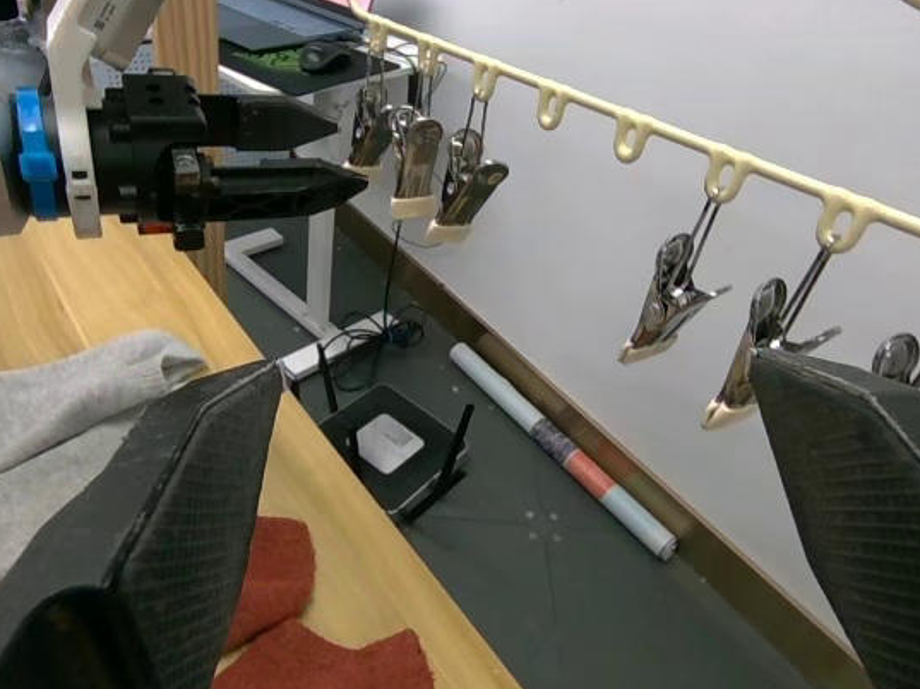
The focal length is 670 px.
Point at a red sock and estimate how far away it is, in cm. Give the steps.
Location: (295, 676)
Endpoints: (228, 670), (429, 670)
Apparent span = 429 - 228 = 201 px
Physical span: about 9.1 cm
Depth = focal length * physical span / apparent span = 670 * 9.1 / 201 = 30.3 cm
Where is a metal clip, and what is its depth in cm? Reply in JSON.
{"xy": [672, 304], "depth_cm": 21.7}
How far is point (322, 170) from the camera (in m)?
0.303
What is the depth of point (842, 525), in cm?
8.1
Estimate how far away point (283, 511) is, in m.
0.380
